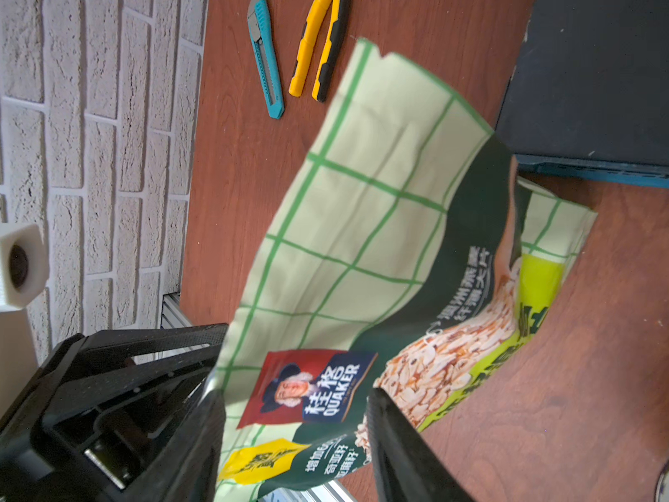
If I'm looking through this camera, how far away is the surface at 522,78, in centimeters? about 18 cm
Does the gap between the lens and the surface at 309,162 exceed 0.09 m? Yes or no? no
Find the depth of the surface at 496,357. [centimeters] about 16 cm
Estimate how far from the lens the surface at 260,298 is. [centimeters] about 8 cm
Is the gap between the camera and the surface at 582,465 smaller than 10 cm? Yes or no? no
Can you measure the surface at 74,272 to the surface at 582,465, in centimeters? about 66 cm
